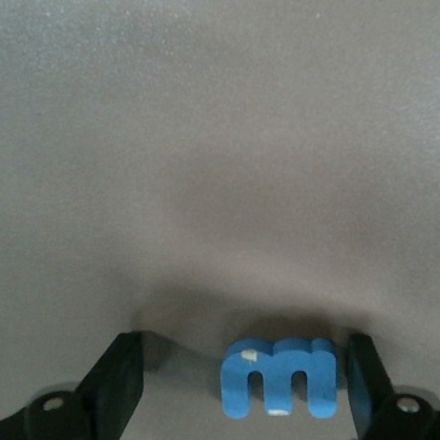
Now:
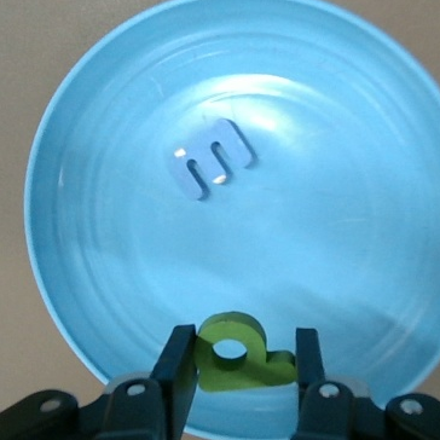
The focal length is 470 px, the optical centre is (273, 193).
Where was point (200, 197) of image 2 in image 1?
out of view
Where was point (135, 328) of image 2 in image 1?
out of view
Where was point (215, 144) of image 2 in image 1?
out of view
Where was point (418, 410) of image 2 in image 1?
on the gripper
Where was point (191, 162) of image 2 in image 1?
out of view
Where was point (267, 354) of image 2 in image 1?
moved
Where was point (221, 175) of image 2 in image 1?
out of view
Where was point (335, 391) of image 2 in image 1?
on the gripper
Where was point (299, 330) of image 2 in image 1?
on the gripper
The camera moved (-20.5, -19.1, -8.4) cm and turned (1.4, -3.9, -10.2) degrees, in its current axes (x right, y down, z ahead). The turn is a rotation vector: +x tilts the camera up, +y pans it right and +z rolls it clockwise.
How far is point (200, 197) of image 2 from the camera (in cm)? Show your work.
Match in image 1: out of view, so can't triangulate
Depth ≈ 21.4 cm
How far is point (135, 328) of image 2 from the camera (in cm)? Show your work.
Match in image 1: out of view, so can't triangulate
Depth ≈ 23.3 cm
